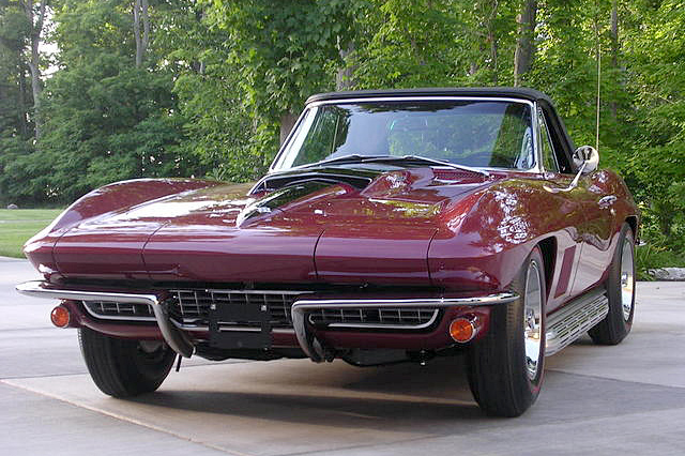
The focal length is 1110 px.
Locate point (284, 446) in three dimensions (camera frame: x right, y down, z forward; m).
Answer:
(-0.22, 0.84, 4.28)

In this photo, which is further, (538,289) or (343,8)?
(343,8)

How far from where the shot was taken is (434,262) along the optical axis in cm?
418

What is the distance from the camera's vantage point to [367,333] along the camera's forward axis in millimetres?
4395

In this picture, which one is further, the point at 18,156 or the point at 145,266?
the point at 18,156

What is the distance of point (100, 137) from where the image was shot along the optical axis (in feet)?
204

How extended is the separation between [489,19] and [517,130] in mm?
15466

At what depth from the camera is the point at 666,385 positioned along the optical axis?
5617 mm

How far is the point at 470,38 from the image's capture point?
2144 centimetres

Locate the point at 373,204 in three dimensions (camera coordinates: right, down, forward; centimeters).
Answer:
(13, -10, 475)

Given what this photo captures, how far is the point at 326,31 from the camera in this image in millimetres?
13297

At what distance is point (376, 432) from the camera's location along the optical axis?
4562 millimetres

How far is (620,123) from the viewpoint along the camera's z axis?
75.8ft

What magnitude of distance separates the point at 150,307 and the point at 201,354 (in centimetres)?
34

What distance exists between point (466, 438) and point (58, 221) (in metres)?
2.16

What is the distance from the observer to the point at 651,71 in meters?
21.5

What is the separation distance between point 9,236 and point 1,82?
49.0 metres

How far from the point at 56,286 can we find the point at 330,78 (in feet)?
38.0

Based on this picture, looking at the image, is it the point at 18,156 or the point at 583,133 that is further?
the point at 18,156

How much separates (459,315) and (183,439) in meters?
1.21

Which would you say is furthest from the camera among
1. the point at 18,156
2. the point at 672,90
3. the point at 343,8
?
the point at 18,156

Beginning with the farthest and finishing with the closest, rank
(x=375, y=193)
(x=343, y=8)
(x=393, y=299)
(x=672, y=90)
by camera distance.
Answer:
(x=672, y=90), (x=343, y=8), (x=375, y=193), (x=393, y=299)

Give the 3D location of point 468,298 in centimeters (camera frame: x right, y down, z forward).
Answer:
(48, 27, 422)
